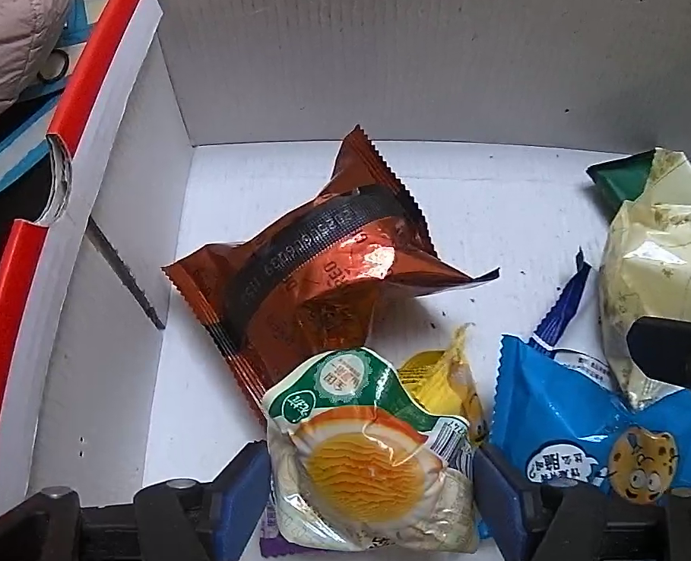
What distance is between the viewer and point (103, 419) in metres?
0.163

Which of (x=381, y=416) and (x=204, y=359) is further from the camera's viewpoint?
(x=204, y=359)

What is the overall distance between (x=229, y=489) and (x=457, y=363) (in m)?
0.089

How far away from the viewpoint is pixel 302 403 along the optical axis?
0.144 meters

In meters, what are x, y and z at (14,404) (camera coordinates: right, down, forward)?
(-0.076, 0.027, 0.112)

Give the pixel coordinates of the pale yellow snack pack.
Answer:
[665,261]

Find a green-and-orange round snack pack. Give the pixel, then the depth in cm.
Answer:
(368, 467), 13.1 cm

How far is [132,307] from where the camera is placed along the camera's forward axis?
19.1cm

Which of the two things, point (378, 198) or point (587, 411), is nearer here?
point (587, 411)

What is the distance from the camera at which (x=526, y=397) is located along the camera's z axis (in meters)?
0.170

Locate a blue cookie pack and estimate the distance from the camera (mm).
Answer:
(597,428), 160 mm

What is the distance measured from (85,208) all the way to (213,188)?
0.113 m

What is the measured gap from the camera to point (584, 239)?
0.791 feet

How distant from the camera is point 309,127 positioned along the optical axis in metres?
0.261

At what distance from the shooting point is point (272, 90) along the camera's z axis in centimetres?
24.1

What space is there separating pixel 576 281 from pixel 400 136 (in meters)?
0.109

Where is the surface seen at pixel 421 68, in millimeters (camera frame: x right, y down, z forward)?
(32, -91, 230)

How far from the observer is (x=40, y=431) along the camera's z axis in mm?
123

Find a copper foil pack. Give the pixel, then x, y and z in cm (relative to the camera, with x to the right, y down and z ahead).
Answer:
(316, 268), at (-0.9, -0.4, 17.4)

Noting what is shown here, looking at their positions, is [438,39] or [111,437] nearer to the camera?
[111,437]

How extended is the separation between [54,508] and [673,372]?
0.150m
